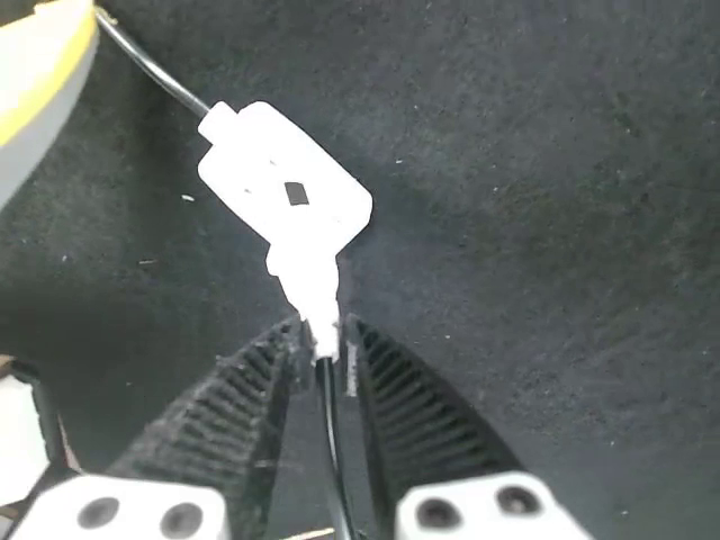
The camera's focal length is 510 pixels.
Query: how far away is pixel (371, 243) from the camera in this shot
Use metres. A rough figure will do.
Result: 0.18
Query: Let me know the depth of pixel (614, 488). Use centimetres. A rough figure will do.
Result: 22
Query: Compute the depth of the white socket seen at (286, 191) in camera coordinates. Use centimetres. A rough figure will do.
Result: 16
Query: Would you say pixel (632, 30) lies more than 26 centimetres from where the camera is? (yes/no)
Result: No
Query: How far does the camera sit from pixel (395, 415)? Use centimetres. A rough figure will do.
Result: 9
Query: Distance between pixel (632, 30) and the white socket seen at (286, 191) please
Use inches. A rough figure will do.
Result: 4
